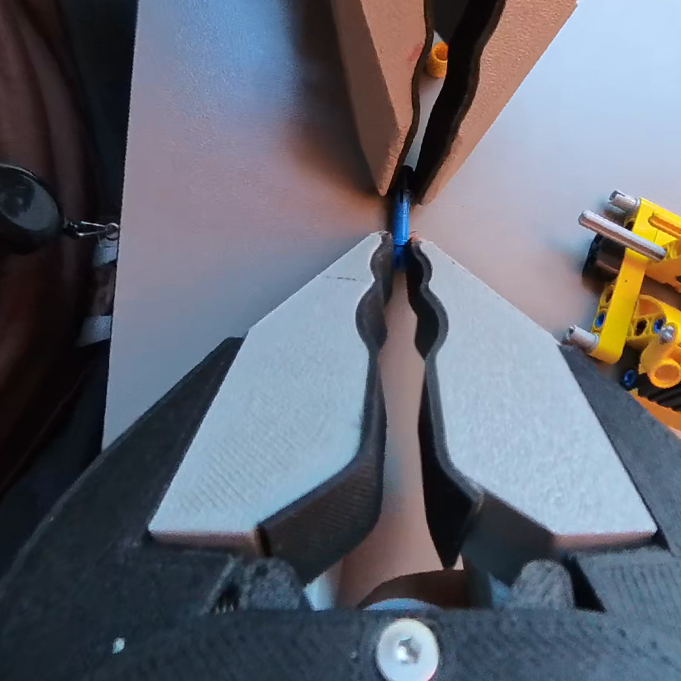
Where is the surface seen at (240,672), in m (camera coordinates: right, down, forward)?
(-0.008, 0.030, 0.053)

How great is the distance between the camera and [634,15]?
0.170 meters

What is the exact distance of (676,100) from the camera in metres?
0.168

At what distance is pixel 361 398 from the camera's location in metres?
0.085

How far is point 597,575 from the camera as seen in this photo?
0.060m

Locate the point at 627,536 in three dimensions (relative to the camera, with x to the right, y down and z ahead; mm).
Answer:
(36, 24, 63)

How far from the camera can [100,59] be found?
12.11 inches

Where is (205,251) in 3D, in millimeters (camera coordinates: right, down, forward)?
(-35, -25, 148)

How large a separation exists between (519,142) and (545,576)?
0.140m

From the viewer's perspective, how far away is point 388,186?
145 millimetres

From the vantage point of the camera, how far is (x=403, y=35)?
0.375 ft

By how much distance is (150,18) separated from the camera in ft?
0.499

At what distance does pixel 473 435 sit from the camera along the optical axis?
0.077 m
